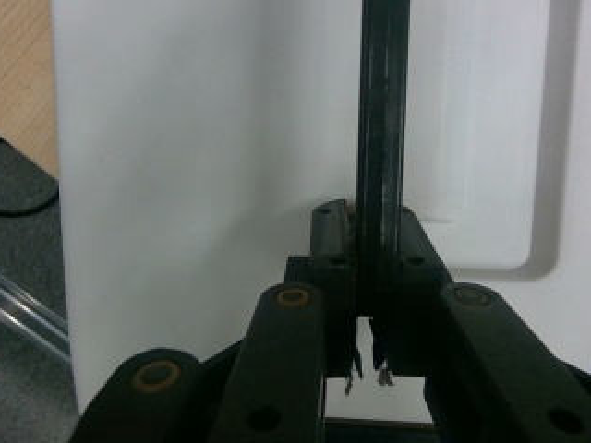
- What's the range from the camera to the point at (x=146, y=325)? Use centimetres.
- 17.4 cm
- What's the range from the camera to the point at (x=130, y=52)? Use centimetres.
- 15.6 cm
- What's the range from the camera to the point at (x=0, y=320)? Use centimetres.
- 91.7 cm
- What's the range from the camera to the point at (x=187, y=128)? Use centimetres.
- 16.0 cm
